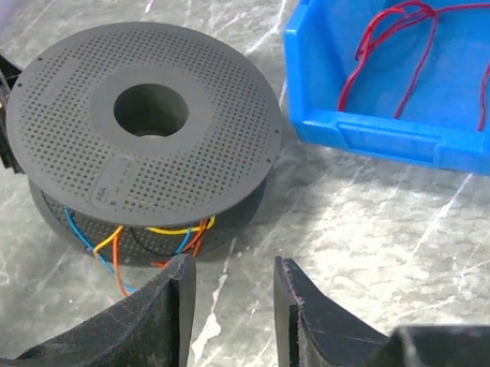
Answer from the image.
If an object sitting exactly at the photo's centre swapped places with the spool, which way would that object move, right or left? left
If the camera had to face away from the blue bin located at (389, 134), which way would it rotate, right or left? left
